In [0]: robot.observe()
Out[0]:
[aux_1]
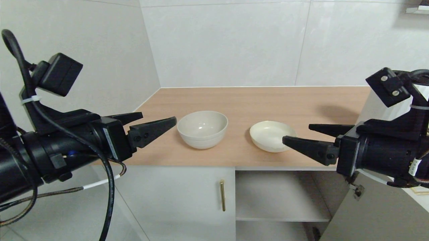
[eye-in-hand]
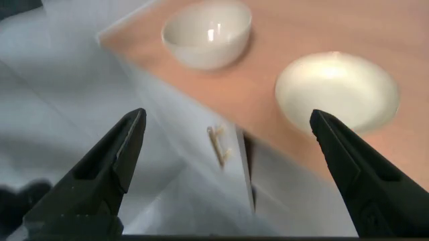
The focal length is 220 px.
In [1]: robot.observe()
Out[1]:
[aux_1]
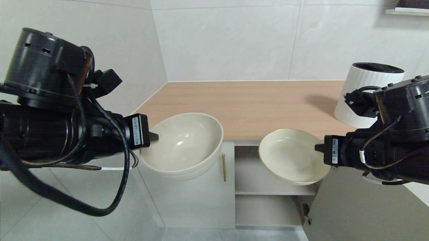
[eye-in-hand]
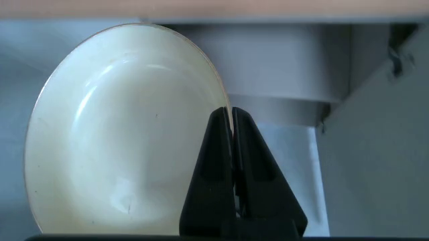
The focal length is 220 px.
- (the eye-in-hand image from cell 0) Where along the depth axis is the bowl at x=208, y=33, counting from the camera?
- About 0.450 m.
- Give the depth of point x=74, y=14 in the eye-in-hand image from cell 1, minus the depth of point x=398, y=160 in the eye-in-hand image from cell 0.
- 0.080 m.
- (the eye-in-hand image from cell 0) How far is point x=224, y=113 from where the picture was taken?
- About 0.337 m.
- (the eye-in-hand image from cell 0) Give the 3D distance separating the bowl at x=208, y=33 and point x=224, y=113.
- About 0.205 m.
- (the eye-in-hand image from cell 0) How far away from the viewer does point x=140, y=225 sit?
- About 1.072 m.
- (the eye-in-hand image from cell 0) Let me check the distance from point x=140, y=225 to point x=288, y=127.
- About 1.040 m.
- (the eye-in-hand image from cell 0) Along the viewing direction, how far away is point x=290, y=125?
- About 0.293 m.
